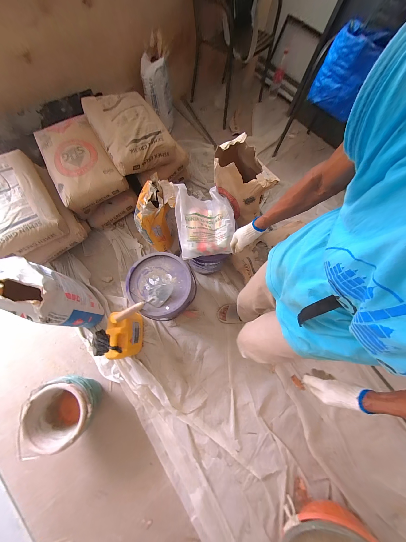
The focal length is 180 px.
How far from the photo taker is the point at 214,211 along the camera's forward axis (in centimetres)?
89.3

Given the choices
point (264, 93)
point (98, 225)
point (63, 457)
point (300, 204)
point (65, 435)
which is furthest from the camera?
point (264, 93)

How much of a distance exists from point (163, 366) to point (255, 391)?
1.710 feet

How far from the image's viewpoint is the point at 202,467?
88.6cm

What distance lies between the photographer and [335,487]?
34.50 inches

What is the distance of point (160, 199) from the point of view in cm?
93.1

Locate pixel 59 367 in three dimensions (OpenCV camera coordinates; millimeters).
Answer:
(-816, 549, 1011)

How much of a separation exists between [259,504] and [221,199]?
146.4 cm

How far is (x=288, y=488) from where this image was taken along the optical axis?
2.826ft

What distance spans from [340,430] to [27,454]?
1439 millimetres

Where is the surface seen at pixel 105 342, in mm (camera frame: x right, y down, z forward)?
(-451, 332, 823)

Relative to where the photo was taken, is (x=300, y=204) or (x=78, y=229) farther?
(x=78, y=229)

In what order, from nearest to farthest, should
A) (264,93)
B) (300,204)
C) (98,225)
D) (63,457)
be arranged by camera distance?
(300,204) → (63,457) → (98,225) → (264,93)

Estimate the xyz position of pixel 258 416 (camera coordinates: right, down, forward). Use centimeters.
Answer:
(29.7, 77.7, 94.9)

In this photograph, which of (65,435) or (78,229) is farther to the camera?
(78,229)

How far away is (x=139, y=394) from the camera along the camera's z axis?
928mm

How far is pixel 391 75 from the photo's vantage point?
0.136 metres

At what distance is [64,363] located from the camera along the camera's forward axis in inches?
40.22

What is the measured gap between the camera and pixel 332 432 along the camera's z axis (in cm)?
94.2

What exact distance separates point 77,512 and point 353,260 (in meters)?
1.472

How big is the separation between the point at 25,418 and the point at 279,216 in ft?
4.110

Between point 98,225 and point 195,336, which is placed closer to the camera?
point 195,336

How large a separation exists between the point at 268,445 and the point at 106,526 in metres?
0.818
